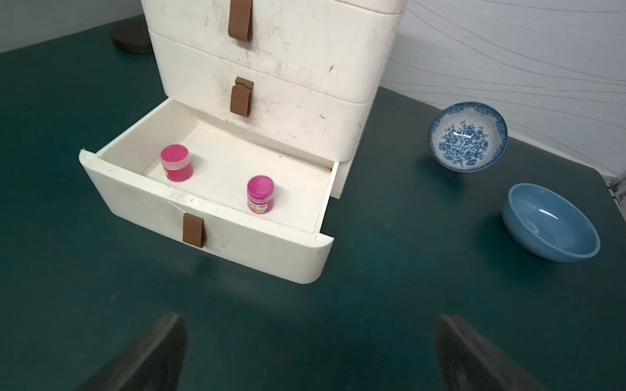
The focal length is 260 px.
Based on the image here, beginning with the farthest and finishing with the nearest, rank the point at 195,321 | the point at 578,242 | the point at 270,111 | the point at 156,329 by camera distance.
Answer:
the point at 578,242 → the point at 270,111 → the point at 195,321 → the point at 156,329

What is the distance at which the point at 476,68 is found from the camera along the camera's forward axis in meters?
0.550

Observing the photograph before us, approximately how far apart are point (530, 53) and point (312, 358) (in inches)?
24.56

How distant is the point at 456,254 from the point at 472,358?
33.4cm

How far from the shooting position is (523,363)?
0.300 meters

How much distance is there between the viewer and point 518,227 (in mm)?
380

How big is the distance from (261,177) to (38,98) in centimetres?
41.4

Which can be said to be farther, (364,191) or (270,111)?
(364,191)

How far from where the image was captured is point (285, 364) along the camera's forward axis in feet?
0.827

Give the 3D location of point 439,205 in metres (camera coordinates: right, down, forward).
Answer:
(0.203, 0.015, 0.431)

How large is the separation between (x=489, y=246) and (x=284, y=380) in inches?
13.11

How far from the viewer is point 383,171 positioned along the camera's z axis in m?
0.460

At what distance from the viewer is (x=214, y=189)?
35.9cm

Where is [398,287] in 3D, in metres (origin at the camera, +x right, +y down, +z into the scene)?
(0.103, 0.104, 0.326)

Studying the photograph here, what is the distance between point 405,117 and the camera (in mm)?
595

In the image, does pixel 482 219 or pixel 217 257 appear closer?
pixel 217 257

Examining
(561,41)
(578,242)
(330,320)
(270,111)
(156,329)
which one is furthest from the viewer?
(561,41)

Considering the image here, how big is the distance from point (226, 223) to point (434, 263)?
0.897 feet

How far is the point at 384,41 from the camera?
23.2 centimetres

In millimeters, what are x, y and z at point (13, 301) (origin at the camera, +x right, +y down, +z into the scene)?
(-283, 93, 236)

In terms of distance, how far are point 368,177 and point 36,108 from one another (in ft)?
1.811

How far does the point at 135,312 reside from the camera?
252 millimetres

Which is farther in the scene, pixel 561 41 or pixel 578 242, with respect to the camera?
pixel 561 41
